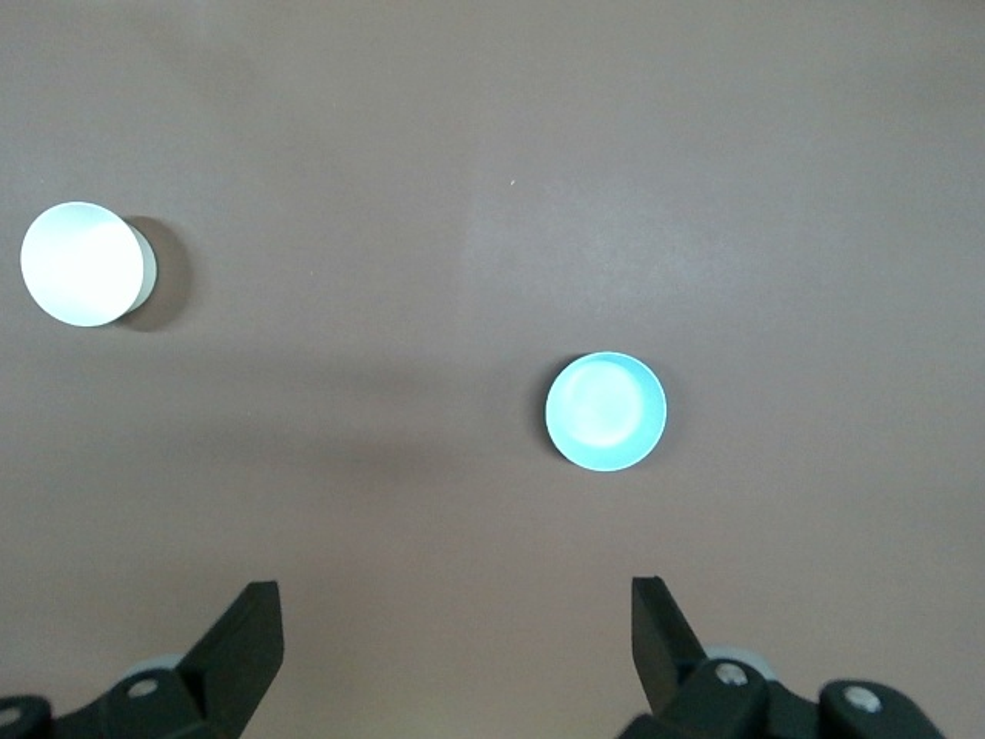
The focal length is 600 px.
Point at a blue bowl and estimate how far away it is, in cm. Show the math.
Pixel: (607, 401)
Edges: (545, 411), (665, 411)
Size in pixels = 665 - 545 = 120 px
Actual size ≈ 12.1 cm
Distance = focal length · actual size / size in pixels = 600 · 12.1 / 120 = 60.5 cm
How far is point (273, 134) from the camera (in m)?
0.606
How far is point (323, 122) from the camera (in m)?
0.603
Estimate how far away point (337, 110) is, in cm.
60.2
